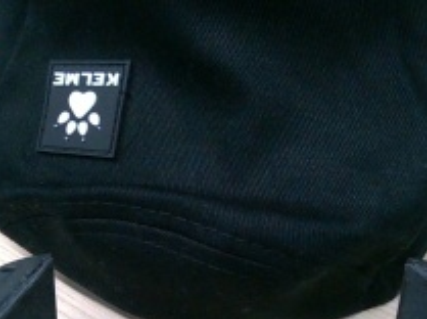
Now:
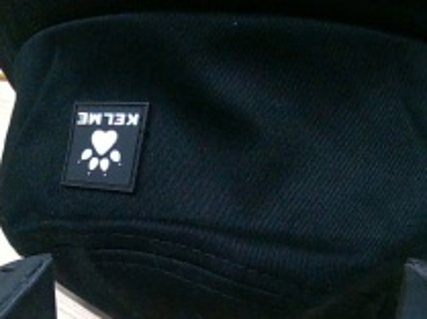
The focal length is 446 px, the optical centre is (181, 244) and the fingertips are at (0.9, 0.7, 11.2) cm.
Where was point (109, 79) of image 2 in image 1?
[86, 36]
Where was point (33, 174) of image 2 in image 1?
[7, 140]
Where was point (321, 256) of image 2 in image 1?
[314, 224]
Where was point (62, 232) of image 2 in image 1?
[37, 200]
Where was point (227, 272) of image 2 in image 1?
[214, 242]
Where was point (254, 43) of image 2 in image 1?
out of view
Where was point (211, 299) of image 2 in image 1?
[197, 271]
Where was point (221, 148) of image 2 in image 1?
[207, 110]
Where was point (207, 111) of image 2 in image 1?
[192, 69]
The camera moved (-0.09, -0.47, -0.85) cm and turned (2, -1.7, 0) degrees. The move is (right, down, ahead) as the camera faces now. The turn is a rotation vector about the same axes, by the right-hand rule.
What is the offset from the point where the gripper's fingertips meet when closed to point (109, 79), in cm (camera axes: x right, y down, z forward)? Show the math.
Match in image 1: (86, 36)
Lens distortion: small
With the camera's turn undone = (86, 36) rotated by (-2, 1.7, 0) degrees = (101, 56)
Shift in y = 56 − 79 = -23 px
Pixels from centre = 56 − 244 = -188 px
Depth = (focal length × move down − pixels from centre × move ahead) / shift = (446 × (-0.47) − (-188) × (-0.85)) / (-23) = (-209.62 − 159.8) / (-23) = -369.42 / (-23) = 16.1 cm
Right of the camera = (x − centre x) × depth / focal length = (109 − 181) × 16.1 / 446 = -2.6 cm
Down from the camera = (y − centre y) × depth / focal length = (79 − 244) × 16.1 / 446 = -6.0 cm
From the fingertips = (right, down, depth) − fingertips = (-2.6, -6.0, 16.1) − (0.9, 0.7, 11.2) = (-3.5, -6.7, 4.9) cm
Between the fingers? no
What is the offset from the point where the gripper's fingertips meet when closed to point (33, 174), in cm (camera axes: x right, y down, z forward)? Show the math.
Match in image 1: (7, 140)
Lens distortion: small
With the camera's turn undone = (7, 140) rotated by (-2, 1.7, 0) degrees = (23, 157)
Shift in y = 157 − 174 = -17 px
Pixels from centre = 157 − 244 = -87 px
Depth = (focal length × move down − pixels from centre × move ahead) / shift = (446 × (-0.47) − (-87) × (-0.85)) / (-17) = (-209.62 − 73.95) / (-17) = -283.57 / (-17) = 16.7 cm
Right of the camera = (x − centre x) × depth / focal length = (33 − 181) × 16.7 / 446 = -5.5 cm
Down from the camera = (y − centre y) × depth / focal length = (174 − 244) × 16.7 / 446 = -2.6 cm
From the fingertips = (right, down, depth) − fingertips = (-5.5, -2.6, 16.7) − (0.9, 0.7, 11.2) = (-6.4, -3.3, 5.5) cm
Between the fingers? no
